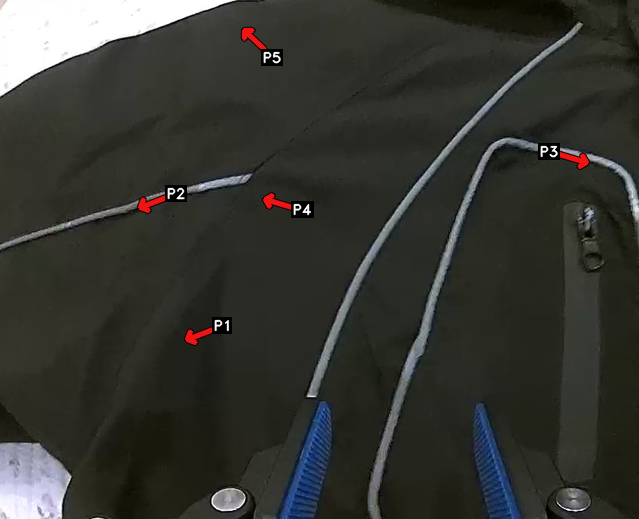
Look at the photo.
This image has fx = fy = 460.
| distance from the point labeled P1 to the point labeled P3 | 18.2 cm |
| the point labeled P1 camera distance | 16.0 cm |
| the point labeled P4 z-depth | 18.2 cm |
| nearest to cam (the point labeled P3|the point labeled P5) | the point labeled P3 |
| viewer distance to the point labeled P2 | 19.0 cm |
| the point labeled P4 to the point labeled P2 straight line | 5.8 cm |
